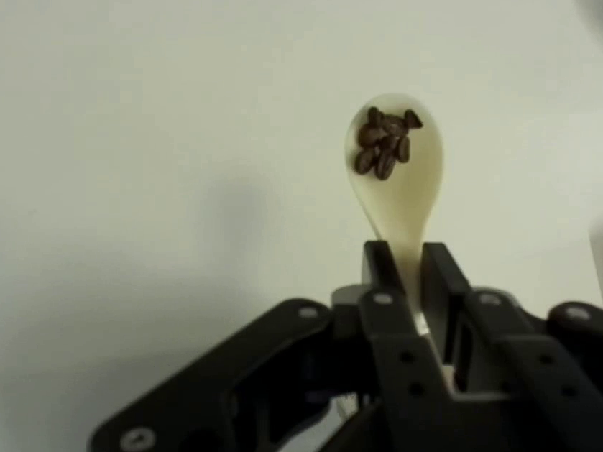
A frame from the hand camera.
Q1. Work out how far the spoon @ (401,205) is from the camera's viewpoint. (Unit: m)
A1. It's 0.177 m away.

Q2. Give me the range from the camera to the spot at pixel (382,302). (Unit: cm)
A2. The spot at pixel (382,302) sits about 12.6 cm away.

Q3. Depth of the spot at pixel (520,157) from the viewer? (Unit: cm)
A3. Looks like 36.9 cm.

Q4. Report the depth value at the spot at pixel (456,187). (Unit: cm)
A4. Close to 35.5 cm.

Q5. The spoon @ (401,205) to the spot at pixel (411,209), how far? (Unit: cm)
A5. Looks like 0.4 cm.

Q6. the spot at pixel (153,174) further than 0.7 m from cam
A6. No.

